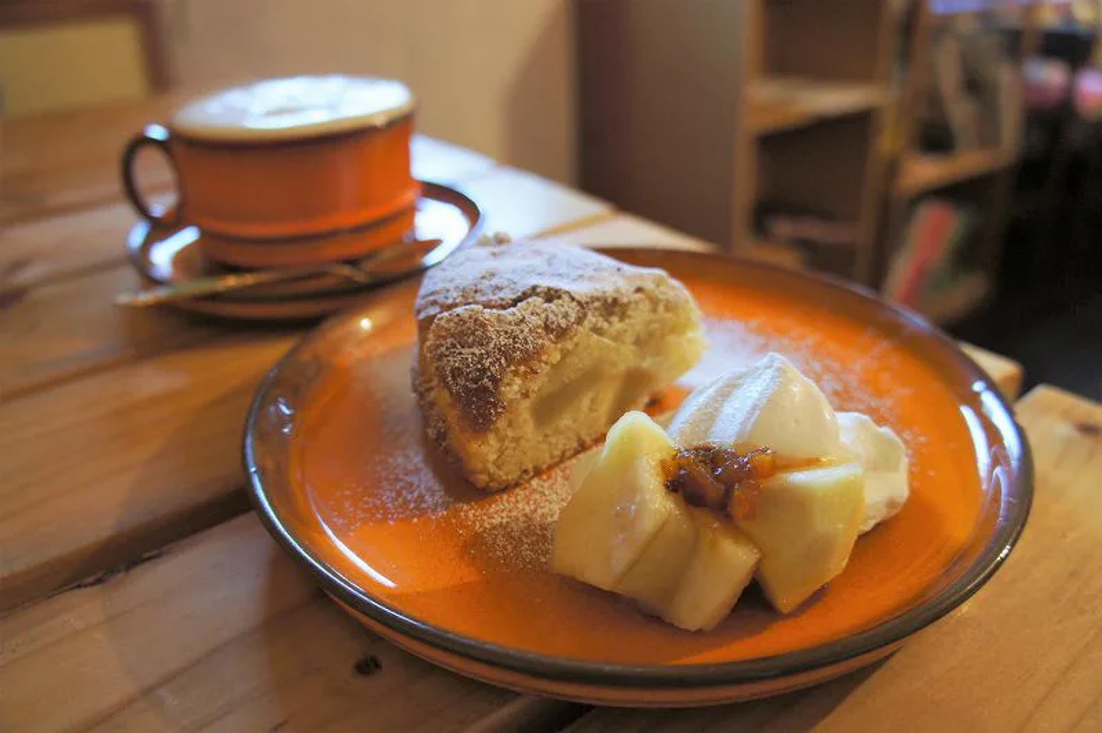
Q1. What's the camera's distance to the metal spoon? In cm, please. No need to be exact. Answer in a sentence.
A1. Along the camera's viewing axis, the metal spoon is 49cm out.

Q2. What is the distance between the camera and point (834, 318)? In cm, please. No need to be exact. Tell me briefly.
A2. The z-distance from the camera to point (834, 318) is 46cm.

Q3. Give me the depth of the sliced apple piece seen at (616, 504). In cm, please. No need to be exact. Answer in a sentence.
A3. The sliced apple piece seen at (616, 504) lies at roughly 34cm from the camera.

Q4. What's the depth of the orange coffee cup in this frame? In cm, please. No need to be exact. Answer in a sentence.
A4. The distance between the lens and the orange coffee cup is 48cm.

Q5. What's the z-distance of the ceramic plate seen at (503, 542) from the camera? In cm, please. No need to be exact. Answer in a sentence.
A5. The range from the camera to the ceramic plate seen at (503, 542) is 37cm.

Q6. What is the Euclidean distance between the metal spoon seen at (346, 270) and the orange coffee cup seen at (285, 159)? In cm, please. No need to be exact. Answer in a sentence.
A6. The distance of the metal spoon seen at (346, 270) from the orange coffee cup seen at (285, 159) is about 5cm.

